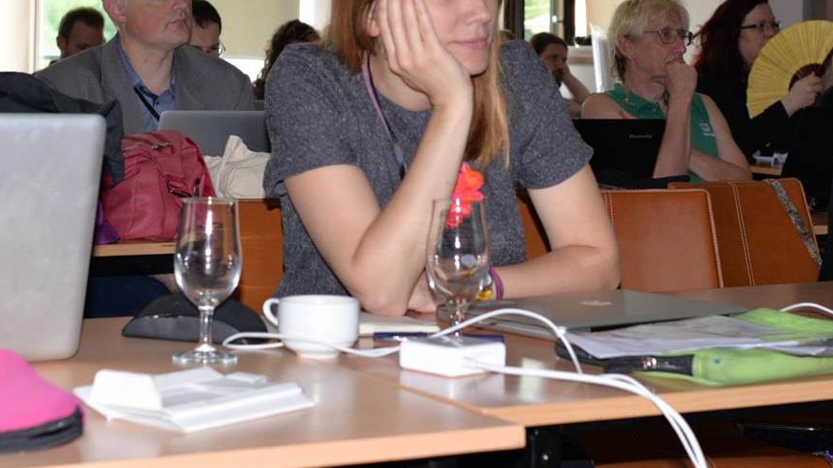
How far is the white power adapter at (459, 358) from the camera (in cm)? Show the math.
Opposite edges: (399, 357), (507, 354)
True size ≈ 11.0 cm
Size in pixels = √((507 - 399)² + (357 - 354)²) = 108 px
Focal length ≈ 1590 px
Depth = focal length × true size / size in pixels = 1590 × 11.0 / 108 = 161.9 cm
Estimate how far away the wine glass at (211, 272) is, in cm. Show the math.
Opposite edges: (208, 198), (206, 367)
True size ≈ 17.5 cm
Size in pixels = √((208 - 206)² + (367 - 198)²) = 169 px
Depth = focal length × true size / size in pixels = 1590 × 17.5 / 169 = 164.6 cm
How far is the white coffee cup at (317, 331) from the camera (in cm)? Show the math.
Opposite edges: (263, 314), (360, 314)
True size ≈ 10.6 cm
Size in pixels = 360 - 263 = 97 px
Depth = focal length × true size / size in pixels = 1590 × 10.6 / 97 = 173.8 cm
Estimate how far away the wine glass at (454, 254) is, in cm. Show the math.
Opposite edges: (453, 197), (453, 325)
True size ≈ 13.9 cm
Size in pixels = 325 - 197 = 128 px
Depth = focal length × true size / size in pixels = 1590 × 13.9 / 128 = 172.7 cm
